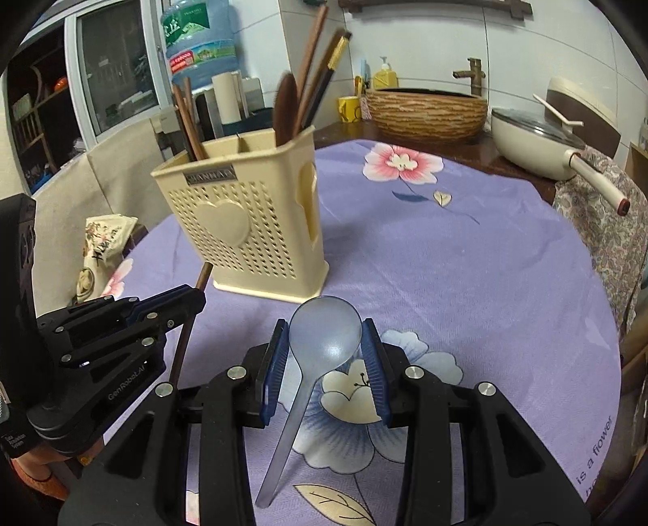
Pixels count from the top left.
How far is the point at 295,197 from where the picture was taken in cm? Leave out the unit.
17.2
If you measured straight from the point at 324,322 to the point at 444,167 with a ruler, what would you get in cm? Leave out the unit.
42.2
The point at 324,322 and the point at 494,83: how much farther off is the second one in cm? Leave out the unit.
44.6
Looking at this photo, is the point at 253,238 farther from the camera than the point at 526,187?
No.
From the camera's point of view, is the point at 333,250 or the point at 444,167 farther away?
point at 444,167
